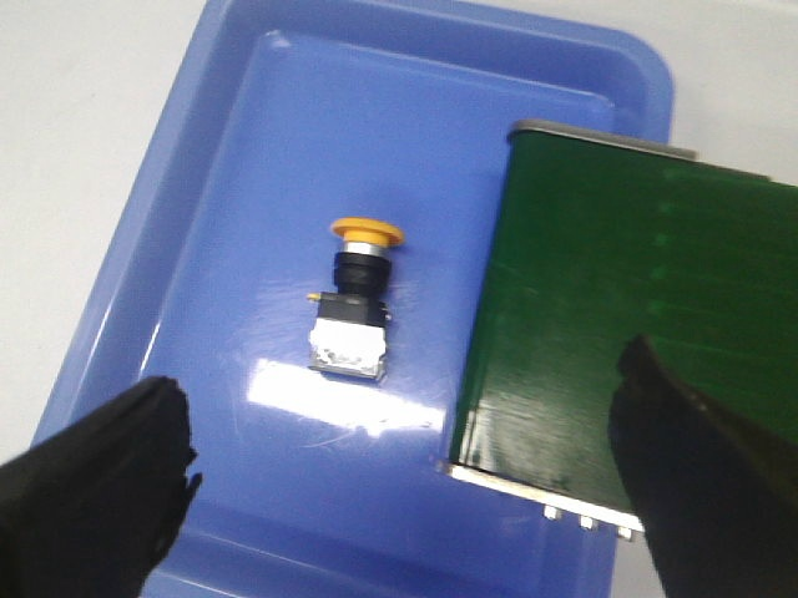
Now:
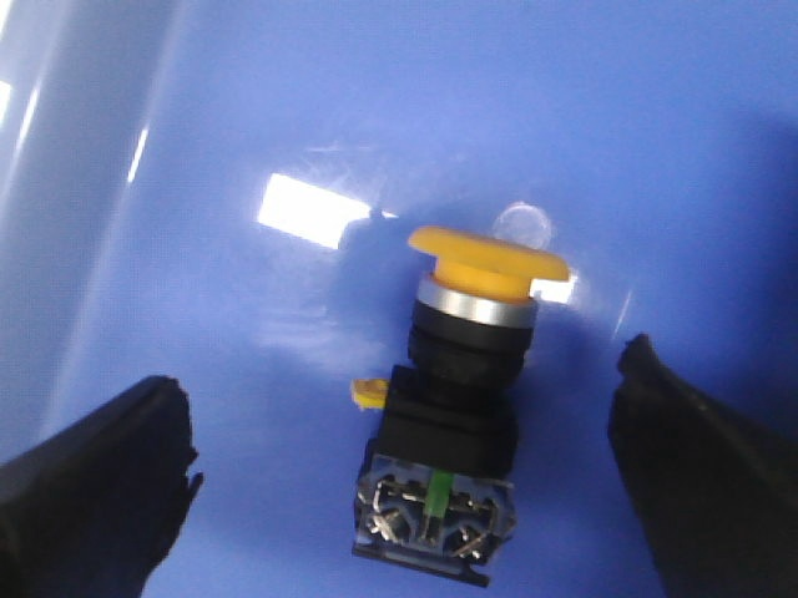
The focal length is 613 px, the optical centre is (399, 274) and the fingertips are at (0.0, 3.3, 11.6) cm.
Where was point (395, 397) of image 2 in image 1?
[325, 295]
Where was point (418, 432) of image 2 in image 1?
[336, 306]
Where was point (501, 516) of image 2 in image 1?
[379, 345]
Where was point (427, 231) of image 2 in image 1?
[340, 219]
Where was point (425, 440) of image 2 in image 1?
[340, 309]
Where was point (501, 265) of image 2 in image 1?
[372, 226]
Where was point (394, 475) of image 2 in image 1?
[326, 328]
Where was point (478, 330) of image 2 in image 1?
[363, 258]
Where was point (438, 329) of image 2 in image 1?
[344, 260]
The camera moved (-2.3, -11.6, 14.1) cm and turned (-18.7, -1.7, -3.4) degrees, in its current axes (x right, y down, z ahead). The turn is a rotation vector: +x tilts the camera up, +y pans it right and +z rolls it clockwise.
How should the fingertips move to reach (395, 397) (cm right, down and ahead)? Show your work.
Same point in image 1: (325, 295)
Lens distortion: small
Corrected for the turn = (325, 295) rotated by (18.7, 1.7, 3.4) degrees = (346, 86)
Shift in y = 86 − 397 = -311 px
Pixels from centre = 86 − 274 = -188 px
Depth = (focal length × move down − pixels from centre × move ahead) / shift = (613 × (-11.6) − (-188) × 14.1) / (-311) = (-7110.8 − (-2650.8)) / (-311) = -4460 / (-311) = 14.3 cm
Right of the camera = (x − centre x) × depth / focal length = (395 − 399) × 14.3 / 613 = -0.1 cm
Down from the camera = (y − centre y) × depth / focal length = (397 − 274) × 14.3 / 613 = 2.9 cm
From the fingertips = (right, down, depth) − fingertips = (-0.1, 2.9, 14.3) − (0.0, 3.3, 11.6) = (-0.1, -0.4, 2.7) cm
Would the fingertips close on that exact spot? no
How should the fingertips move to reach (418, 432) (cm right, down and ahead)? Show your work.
Same point in image 1: (336, 306)
Lens distortion: small
Corrected for the turn = (336, 306) rotated by (18.7, 1.7, 3.4) degrees = (357, 98)
Shift in y = 98 − 432 = -334 px
Pixels from centre = 98 − 274 = -176 px
Depth = (focal length × move down − pixels from centre × move ahead) / shift = (613 × (-11.6) − (-176) × 14.1) / (-334) = (-7110.8 − (-2481.6)) / (-334) = -4629.2 / (-334) = 13.9 cm
Right of the camera = (x − centre x) × depth / focal length = (418 − 399) × 13.9 / 613 = 0.4 cm
Down from the camera = (y − centre y) × depth / focal length = (432 − 274) × 13.9 / 613 = 3.6 cm
From the fingertips = (right, down, depth) − fingertips = (0.4, 3.6, 13.9) − (0.0, 3.3, 11.6) = (0.4, 0.3, 2.3) cm
Would the fingertips close on that exact spot? no
